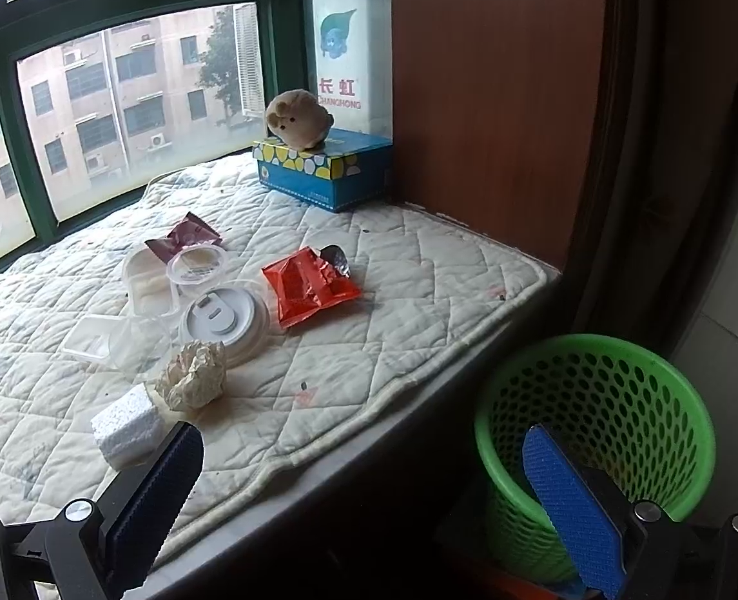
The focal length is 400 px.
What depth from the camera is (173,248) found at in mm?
458

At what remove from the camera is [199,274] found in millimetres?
393

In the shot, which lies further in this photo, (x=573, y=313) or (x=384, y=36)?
(x=384, y=36)

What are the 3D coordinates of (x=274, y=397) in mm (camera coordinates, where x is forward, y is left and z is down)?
(318, 79, 81)

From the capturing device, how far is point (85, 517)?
0.06 metres

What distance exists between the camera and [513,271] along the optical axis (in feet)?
1.47

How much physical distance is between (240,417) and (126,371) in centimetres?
15.2

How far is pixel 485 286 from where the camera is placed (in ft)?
1.40

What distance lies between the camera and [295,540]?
10.42 inches

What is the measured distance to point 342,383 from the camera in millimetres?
325

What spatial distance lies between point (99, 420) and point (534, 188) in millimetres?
514

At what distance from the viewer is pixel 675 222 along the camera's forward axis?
1.788 ft

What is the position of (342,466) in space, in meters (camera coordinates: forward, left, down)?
(0.275, 0.019, 0.122)

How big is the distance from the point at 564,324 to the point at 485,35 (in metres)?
0.41

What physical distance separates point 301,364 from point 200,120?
73.3 centimetres

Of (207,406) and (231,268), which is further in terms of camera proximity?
(231,268)

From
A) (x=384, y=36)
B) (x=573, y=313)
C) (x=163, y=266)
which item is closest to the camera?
(x=163, y=266)
